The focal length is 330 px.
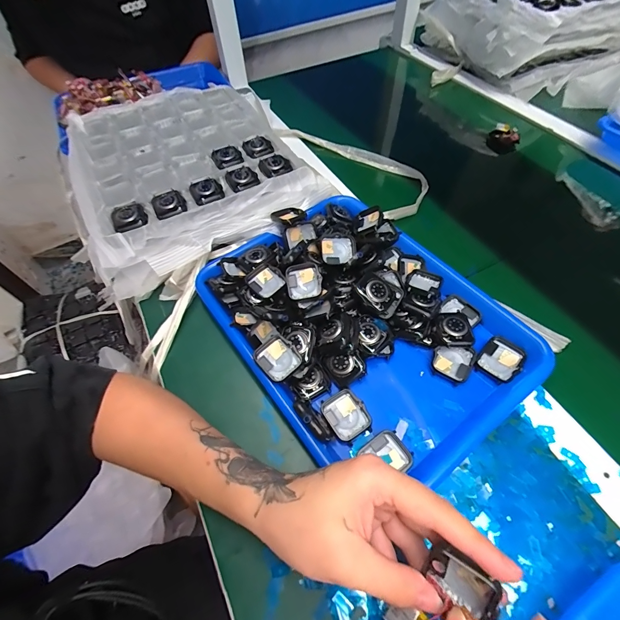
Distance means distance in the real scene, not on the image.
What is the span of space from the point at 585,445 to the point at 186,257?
0.459 meters

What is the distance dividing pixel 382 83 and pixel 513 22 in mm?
367

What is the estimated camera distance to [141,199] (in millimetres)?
419

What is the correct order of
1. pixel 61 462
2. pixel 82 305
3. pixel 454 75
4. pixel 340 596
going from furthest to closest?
1. pixel 82 305
2. pixel 454 75
3. pixel 61 462
4. pixel 340 596

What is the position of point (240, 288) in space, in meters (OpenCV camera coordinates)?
(-0.082, -0.025, 0.386)

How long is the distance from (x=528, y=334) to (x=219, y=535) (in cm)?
34.2

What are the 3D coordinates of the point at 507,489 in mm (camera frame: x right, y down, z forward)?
(172, 156, 287)

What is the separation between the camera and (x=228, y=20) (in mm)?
566

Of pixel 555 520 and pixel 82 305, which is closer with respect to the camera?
pixel 555 520

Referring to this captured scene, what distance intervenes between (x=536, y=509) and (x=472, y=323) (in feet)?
0.579

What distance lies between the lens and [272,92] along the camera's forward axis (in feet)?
2.716

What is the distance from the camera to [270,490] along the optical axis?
220 mm

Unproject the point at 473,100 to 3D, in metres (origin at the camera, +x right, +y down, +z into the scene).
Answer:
(0.365, -0.468, 0.737)

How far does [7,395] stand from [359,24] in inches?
62.98

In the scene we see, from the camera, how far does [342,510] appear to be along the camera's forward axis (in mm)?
195

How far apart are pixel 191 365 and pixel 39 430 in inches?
5.69

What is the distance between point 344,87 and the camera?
92.0cm

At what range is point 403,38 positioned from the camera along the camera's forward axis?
30.24 inches

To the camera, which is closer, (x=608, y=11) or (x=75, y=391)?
(x=75, y=391)

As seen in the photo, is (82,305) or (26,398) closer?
(26,398)

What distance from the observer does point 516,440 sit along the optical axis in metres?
0.308

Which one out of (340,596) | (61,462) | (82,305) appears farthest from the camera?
(82,305)

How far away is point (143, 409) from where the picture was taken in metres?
0.281
